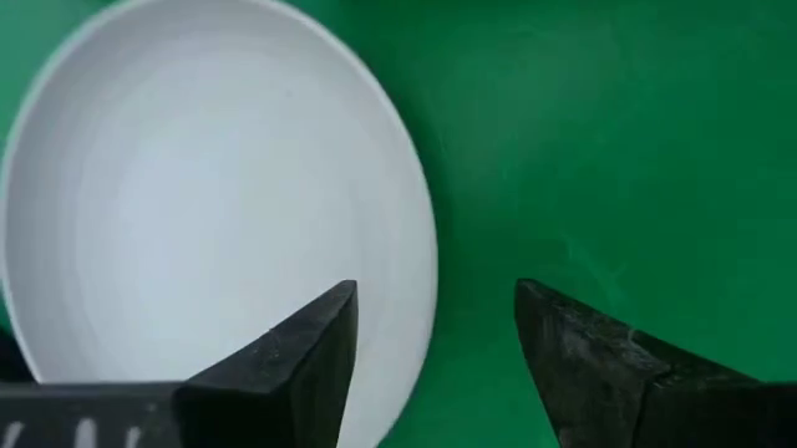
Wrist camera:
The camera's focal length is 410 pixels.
In the wrist-mounted camera's picture, how far above or below the tool's aim does the pale plate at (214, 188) appear? Answer: Move 1.3 cm up.
sideways offset the pale plate vs gripper Answer: Should be 9.0 cm left.
How much reach is still needed along the approach axis to get level with the pale plate? Answer: Around 7.0 cm to go.
